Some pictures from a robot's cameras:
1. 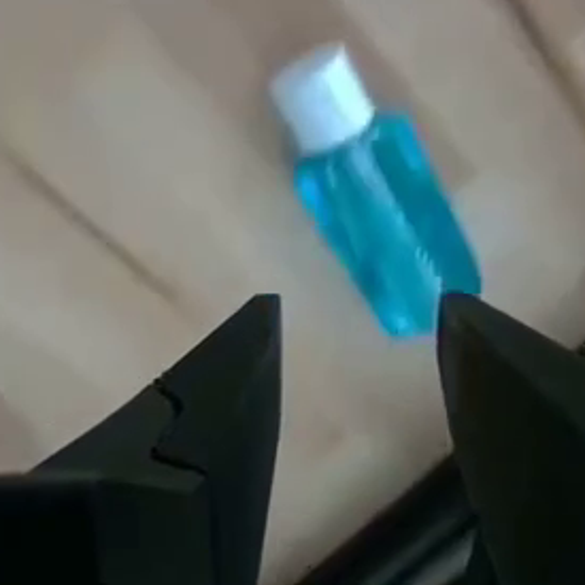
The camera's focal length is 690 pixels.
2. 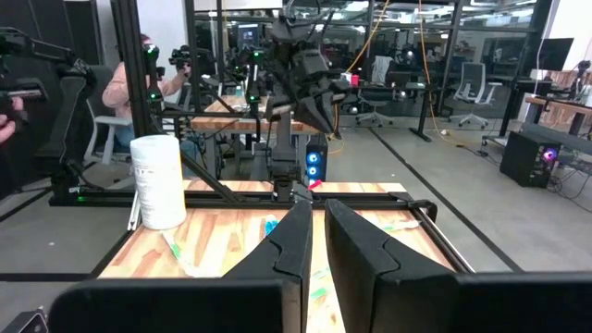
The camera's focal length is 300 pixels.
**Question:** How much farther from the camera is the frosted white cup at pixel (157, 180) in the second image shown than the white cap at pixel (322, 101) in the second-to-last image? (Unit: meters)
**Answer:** 0.509

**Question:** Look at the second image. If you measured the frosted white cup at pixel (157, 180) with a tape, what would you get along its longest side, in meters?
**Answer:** 0.226

